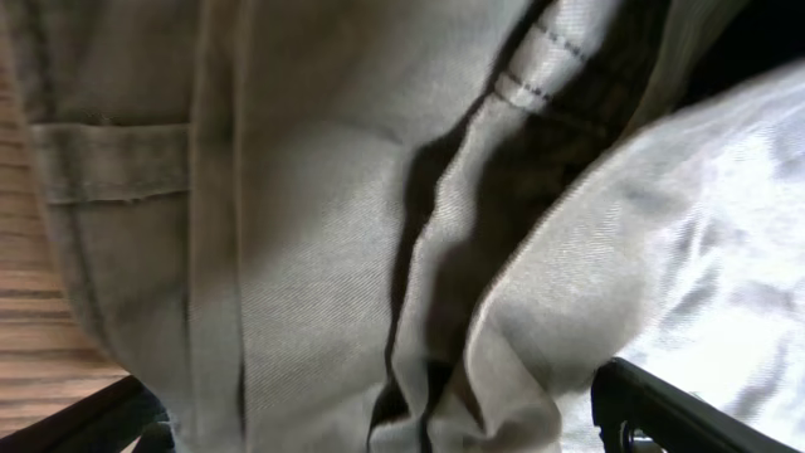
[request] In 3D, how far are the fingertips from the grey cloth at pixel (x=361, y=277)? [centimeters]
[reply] About 2.7 centimeters
